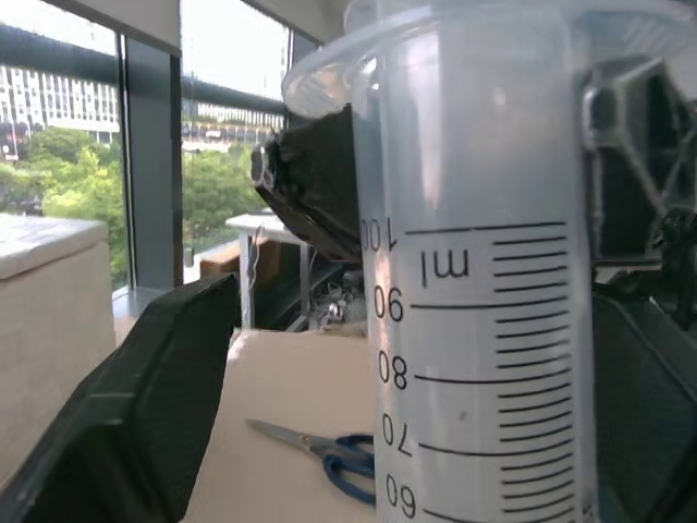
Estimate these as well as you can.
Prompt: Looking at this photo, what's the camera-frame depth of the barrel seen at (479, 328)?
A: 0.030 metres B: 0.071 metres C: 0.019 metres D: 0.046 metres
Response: B

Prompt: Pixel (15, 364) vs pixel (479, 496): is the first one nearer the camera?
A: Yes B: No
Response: B

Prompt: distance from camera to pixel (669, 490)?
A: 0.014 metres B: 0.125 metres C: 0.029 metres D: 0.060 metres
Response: D

